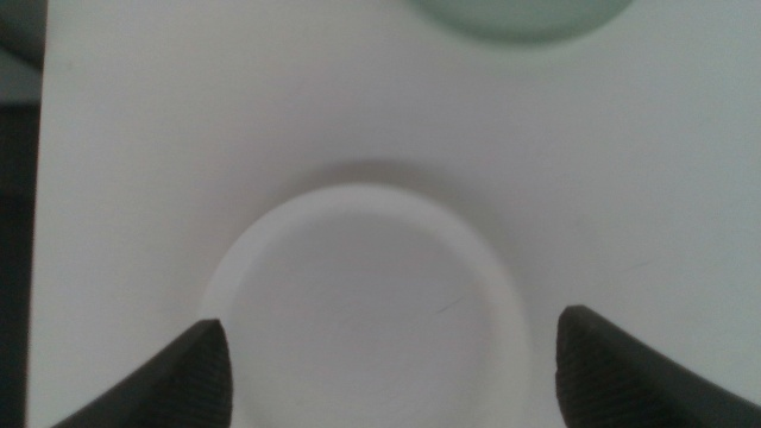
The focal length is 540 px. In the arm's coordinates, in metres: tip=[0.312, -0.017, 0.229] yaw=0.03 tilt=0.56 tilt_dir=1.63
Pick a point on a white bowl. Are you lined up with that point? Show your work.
White bowl: pixel (370, 310)
Where the gripper would land: (401, 325)
Gap right in the picture ≈ -0.018 m
Gap up in the picture ≈ 0.010 m
Picture right, in the arm's axes = (cos(yaw), sin(yaw)) = (cos(0.03), sin(0.03)) = (1.000, 0.030)
Picture up, in the arm's axes = (-sin(yaw), cos(yaw)) = (-0.030, 1.000)
Move = gap right * picture right + gap up * picture up = -0.018 * (1.000, 0.030) + 0.010 * (-0.030, 1.000) = (-0.018, 0.009) m
Goal = tip + move = (0.312, -0.017) + (-0.018, 0.009) = (0.294, -0.008) m
Length of the move = sqrt((-0.018)^2 + 0.009^2) = 0.02012 m
Lined up (within 0.02 m)? 0.02012 >= 0.02, so no
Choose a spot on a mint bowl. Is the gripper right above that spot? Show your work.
Mint bowl: pixel (516, 18)
Where the gripper would land: (401, 325)
Gap right in the picture ≈ 0.084 m
Gap up in the picture ≈ 0.189 m
Picture right, in the arm's axes = (cos(yaw), sin(yaw)) = (cos(0.03), sin(0.03)) = (1.000, 0.030)
Picture up, in the arm's axes = (-sin(yaw), cos(yaw)) = (-0.030, 1.000)
Move = gap right * picture right + gap up * picture up = 0.084 * (1.000, 0.030) + 0.189 * (-0.030, 1.000) = (0.078, 0.192) m
Goal = tip + move = (0.312, -0.017) + (0.078, 0.192) = (0.390, 0.175) m
Length of the move = sqrt(0.078^2 + 0.192^2) = 0.207 m
Lined up (within 0.02 m)? 0.207 >= 0.02, so no
